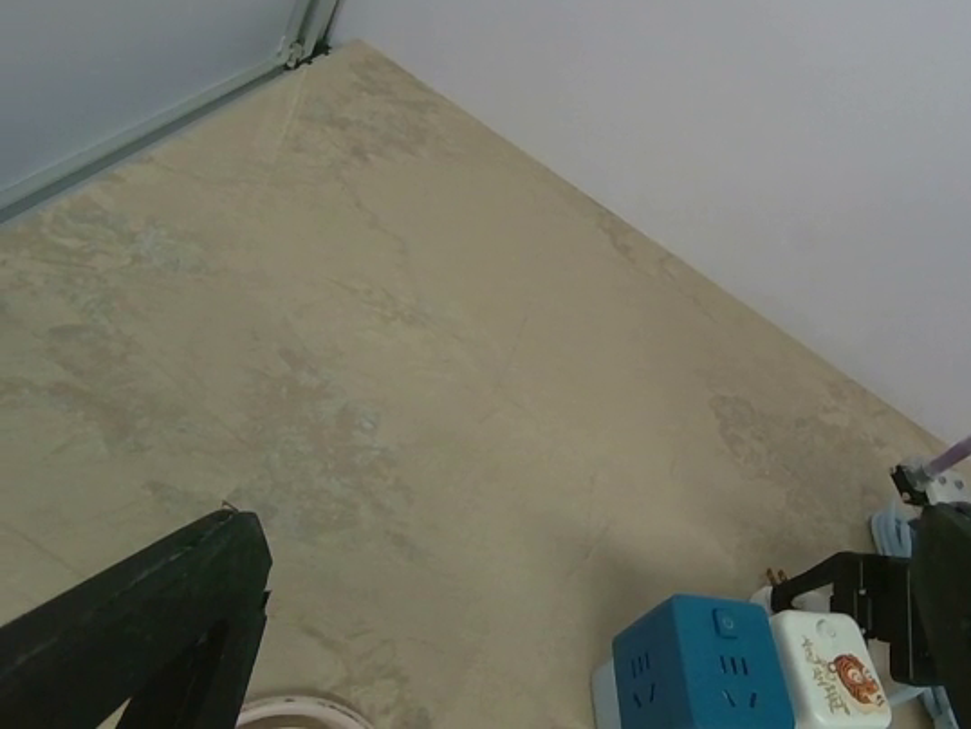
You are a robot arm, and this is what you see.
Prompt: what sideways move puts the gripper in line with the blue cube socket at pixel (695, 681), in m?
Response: 0.05 meters right.

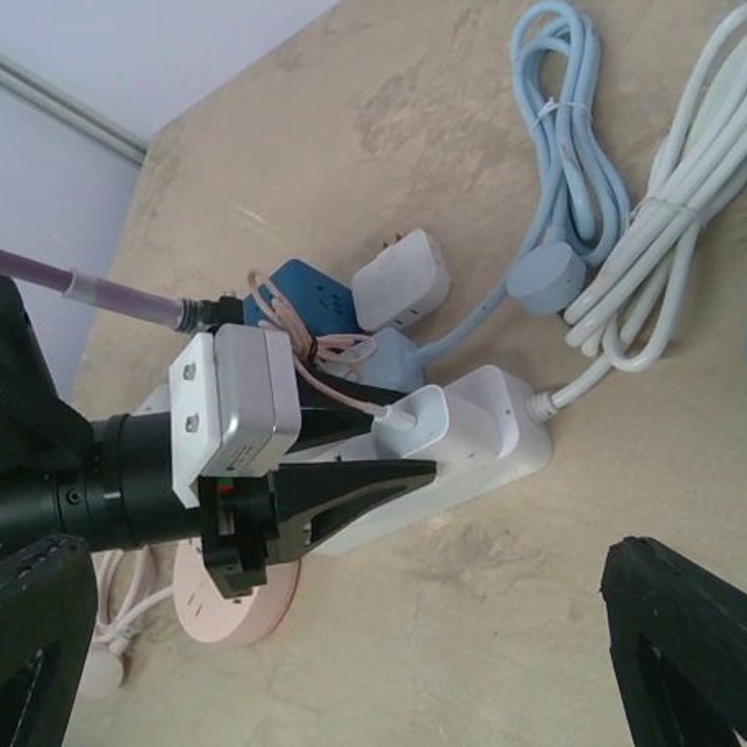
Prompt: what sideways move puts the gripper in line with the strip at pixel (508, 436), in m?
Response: 0.07 meters right.

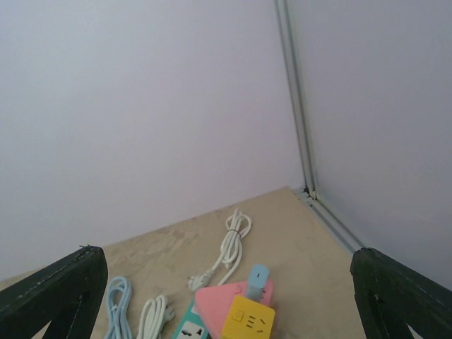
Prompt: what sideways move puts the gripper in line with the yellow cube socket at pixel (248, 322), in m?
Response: 0.03 meters right.

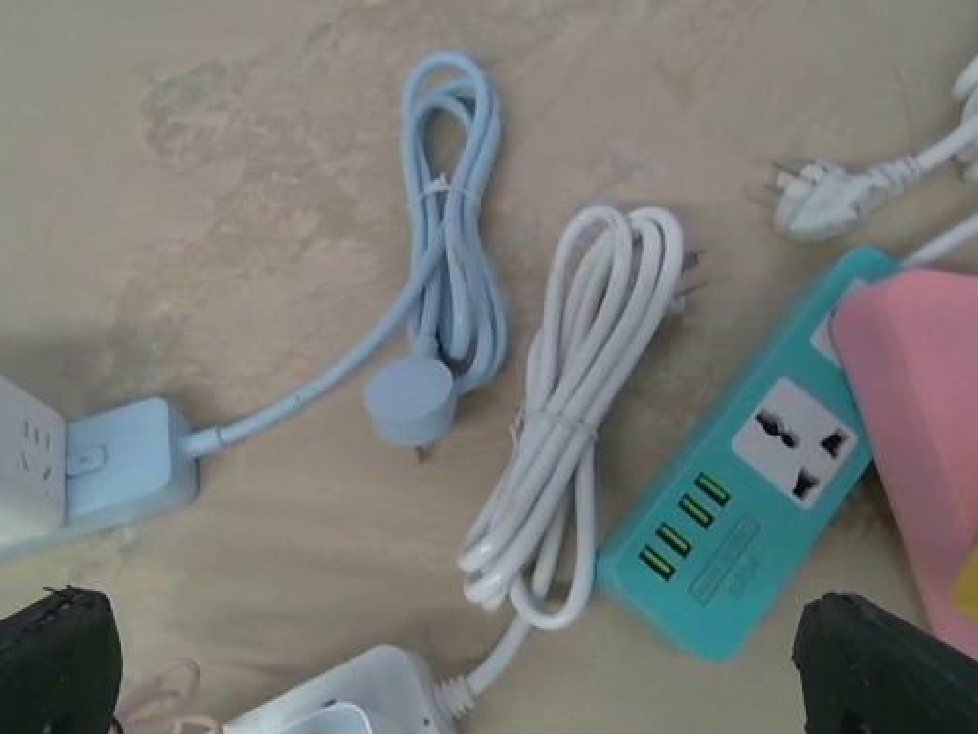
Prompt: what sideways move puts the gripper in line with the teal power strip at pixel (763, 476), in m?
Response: 0.10 meters right.

